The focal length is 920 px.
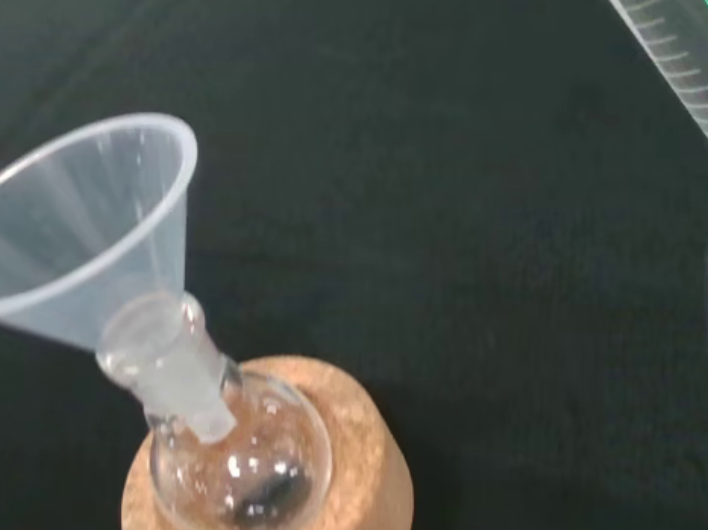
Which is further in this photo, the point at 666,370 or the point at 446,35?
the point at 446,35

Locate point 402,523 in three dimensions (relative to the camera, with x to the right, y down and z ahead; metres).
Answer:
(0.013, 0.071, 0.254)

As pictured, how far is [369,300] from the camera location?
0.328 meters

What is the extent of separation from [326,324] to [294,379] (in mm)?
57

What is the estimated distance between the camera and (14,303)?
0.569 feet

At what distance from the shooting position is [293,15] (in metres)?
0.490

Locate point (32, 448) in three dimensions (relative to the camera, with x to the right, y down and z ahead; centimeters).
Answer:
(-11.6, 6.6, 33.0)

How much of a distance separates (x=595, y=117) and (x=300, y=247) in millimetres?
122

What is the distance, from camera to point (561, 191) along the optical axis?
33.5 centimetres

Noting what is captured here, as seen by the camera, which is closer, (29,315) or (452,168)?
(29,315)

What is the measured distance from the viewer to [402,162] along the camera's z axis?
1.232 ft

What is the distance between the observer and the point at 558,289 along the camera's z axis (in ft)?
0.998

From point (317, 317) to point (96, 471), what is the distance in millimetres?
93

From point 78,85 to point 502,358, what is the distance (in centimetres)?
32.7

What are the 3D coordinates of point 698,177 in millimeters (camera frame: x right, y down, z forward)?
(115, -29, 319)

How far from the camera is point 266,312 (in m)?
0.340

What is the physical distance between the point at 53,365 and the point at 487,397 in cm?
17.4

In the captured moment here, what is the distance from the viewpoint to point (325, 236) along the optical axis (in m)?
0.359

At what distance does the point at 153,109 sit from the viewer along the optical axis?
470 millimetres

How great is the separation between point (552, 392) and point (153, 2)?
0.388 m

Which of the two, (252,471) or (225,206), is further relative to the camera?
(225,206)

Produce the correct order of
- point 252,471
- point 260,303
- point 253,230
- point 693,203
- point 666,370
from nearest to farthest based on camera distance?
point 252,471 < point 666,370 < point 693,203 < point 260,303 < point 253,230

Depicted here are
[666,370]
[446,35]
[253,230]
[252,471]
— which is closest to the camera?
[252,471]
